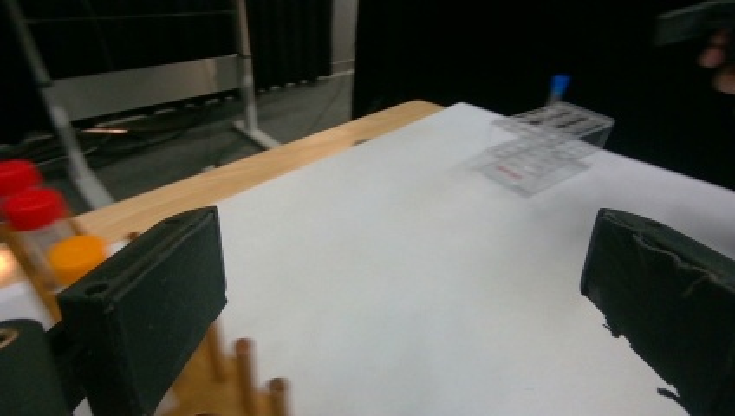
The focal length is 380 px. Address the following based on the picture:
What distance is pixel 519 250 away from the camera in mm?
377

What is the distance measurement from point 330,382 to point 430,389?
0.067 meters

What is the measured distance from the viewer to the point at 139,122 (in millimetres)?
1963

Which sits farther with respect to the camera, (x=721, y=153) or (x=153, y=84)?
(x=153, y=84)

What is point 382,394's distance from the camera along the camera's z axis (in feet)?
0.806

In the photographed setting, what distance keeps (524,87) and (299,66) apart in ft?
5.960

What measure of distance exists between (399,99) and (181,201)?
133.1 centimetres

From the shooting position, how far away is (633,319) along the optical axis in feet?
0.246

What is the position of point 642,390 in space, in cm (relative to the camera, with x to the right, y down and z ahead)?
(19.3, 12.8, 26.2)

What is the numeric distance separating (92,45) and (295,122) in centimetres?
95.6

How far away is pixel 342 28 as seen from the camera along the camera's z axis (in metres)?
2.714

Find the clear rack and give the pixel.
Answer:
[546, 143]

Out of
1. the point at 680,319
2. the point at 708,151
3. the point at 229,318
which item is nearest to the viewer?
the point at 680,319

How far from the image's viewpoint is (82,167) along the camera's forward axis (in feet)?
4.711

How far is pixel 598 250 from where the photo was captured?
0.273ft

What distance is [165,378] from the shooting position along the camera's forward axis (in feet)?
0.224

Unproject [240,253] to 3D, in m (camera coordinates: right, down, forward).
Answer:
(-0.116, 0.041, 0.342)

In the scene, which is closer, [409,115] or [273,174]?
[273,174]
